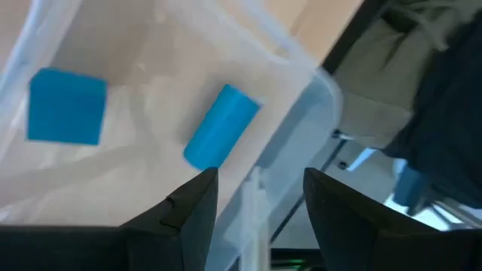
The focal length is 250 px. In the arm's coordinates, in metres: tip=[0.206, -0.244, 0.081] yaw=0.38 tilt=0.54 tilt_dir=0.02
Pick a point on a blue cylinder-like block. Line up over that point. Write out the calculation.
Blue cylinder-like block: pixel (230, 115)
Spot straight below the gripper: (189, 102)
Gap right in the image ≈ 0.018 m
Gap up in the image ≈ -0.001 m
Image right, in the arm's axes = (cos(yaw), sin(yaw)) = (cos(0.38), sin(0.38)) = (0.929, 0.371)
Image up, in the arm's axes = (-sin(yaw), cos(yaw)) = (-0.371, 0.929)
Move = gap right × image right + gap up × image up = 0.018 × (0.929, 0.371) + (-0.001) × (-0.371, 0.929) = (0.017, 0.006) m
Target = tip + move = (0.206, -0.244) + (0.017, 0.006) = (0.223, -0.238) m
Length of the move = √(0.017² + 0.006²) = 0.018 m
Lined up already (within 0.02 m)? 0.018 < 0.02, so yes
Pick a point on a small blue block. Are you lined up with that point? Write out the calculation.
Small blue block: pixel (68, 93)
Spot straight below the gripper: (189, 102)
Gap right in the image ≈ -0.069 m
Gap up in the image ≈ 0.033 m
Image right, in the arm's axes = (cos(yaw), sin(yaw)) = (cos(0.38), sin(0.38)) = (0.929, 0.371)
Image up, in the arm's axes = (-sin(yaw), cos(yaw)) = (-0.371, 0.929)
Move = gap right × image right + gap up × image up = -0.069 × (0.929, 0.371) + 0.033 × (-0.371, 0.929) = (-0.076, 0.005) m
Target = tip + move = (0.206, -0.244) + (-0.076, 0.005) = (0.130, -0.239) m
Length of the move = √((-0.076)² + 0.005²) = 0.076 m
Lined up (within 0.02 m)? 0.076 ≥ 0.02, so no
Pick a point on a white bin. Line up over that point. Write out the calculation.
White bin: pixel (169, 48)
Spot straight below the gripper: (189, 102)
Gap right in the image ≈ -0.009 m
Gap up in the image ≈ 0.041 m
Image right, in the arm's axes = (cos(yaw), sin(yaw)) = (cos(0.38), sin(0.38)) = (0.929, 0.371)
Image up, in the arm's axes = (-sin(yaw), cos(yaw)) = (-0.371, 0.929)
Move = gap right × image right + gap up × image up = -0.009 × (0.929, 0.371) + 0.041 × (-0.371, 0.929) = (-0.024, 0.035) m
Target = tip + move = (0.206, -0.244) + (-0.024, 0.035) = (0.182, -0.209) m
Length of the move = √((-0.024)² + 0.035²) = 0.042 m
Lined up already (within 0.02 m)? 0.042 ≥ 0.02, so no
